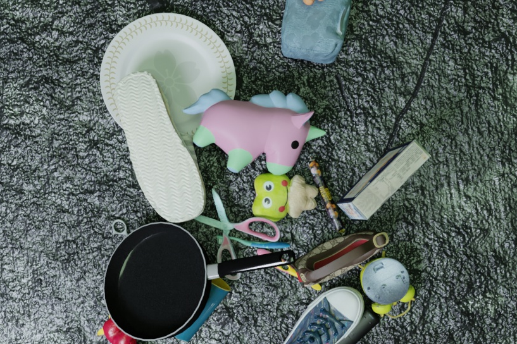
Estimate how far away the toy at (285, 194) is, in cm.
104.2
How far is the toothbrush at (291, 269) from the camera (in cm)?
105.9
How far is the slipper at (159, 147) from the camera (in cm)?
101.0
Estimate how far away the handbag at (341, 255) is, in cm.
99.0
